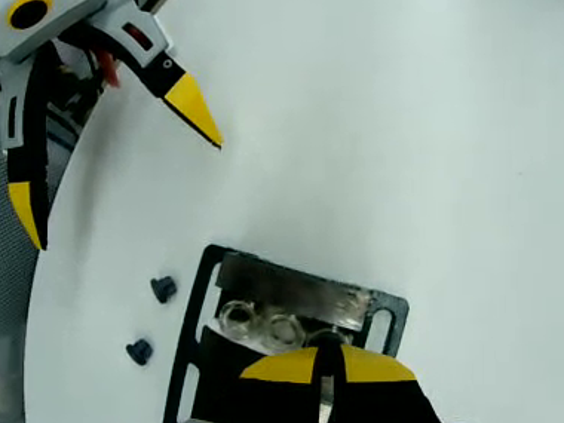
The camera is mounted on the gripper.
Question: Estimate depth: the spot at pixel 346,180.
Answer: 20.6cm

Question: Estimate depth: the spot at pixel 561,210.
Answer: 17.1cm

Question: Estimate depth: the spot at pixel 359,227.
Answer: 19.6cm

Question: Estimate depth: the spot at pixel 278,46.
Answer: 24.6cm

Question: Estimate depth: the spot at pixel 318,192.
Answer: 20.7cm

Question: Estimate depth: the spot at pixel 269,321.
Answer: 14.7cm

Question: What's the range from the camera to the spot at pixel 443,254?
Answer: 18.3cm

Question: So how far is the spot at pixel 359,227 from the spot at pixel 269,321?
Answer: 8.6cm

